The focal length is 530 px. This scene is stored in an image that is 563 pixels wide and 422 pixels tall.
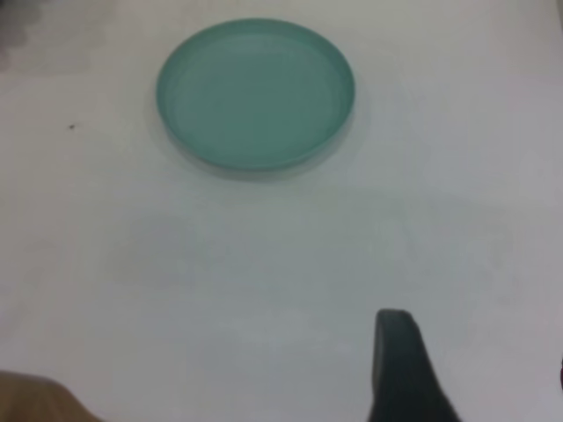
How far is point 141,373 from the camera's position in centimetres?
42.0

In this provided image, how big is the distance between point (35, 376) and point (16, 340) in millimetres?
35

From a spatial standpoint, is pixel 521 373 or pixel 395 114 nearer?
pixel 521 373

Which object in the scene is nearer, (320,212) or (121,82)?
(320,212)

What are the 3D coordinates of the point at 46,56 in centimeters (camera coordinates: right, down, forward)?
(-24.9, -17.2, 58.4)

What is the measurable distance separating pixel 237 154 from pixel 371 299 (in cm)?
18.8

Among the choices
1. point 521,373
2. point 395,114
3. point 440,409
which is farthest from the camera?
point 395,114

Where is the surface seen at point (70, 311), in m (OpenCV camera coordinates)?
(-0.169, 0.079, 0.444)

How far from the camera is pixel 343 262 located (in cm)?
46.9

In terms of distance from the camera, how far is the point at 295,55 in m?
0.580

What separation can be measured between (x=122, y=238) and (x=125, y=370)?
0.117 metres

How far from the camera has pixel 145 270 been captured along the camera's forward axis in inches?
18.22

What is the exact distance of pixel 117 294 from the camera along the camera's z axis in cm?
45.2

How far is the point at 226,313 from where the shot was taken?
0.445 metres

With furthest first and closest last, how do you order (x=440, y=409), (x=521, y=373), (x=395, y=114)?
(x=395, y=114)
(x=521, y=373)
(x=440, y=409)

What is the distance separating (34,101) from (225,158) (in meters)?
0.211

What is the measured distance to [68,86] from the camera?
564mm

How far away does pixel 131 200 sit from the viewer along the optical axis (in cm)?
49.7

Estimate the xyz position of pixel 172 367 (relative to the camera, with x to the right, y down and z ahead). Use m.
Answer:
(-0.082, 0.120, 0.423)

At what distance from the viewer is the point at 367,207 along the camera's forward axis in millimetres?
497

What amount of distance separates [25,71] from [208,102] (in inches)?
7.92

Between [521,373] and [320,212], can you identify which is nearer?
[521,373]

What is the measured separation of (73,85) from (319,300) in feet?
1.126
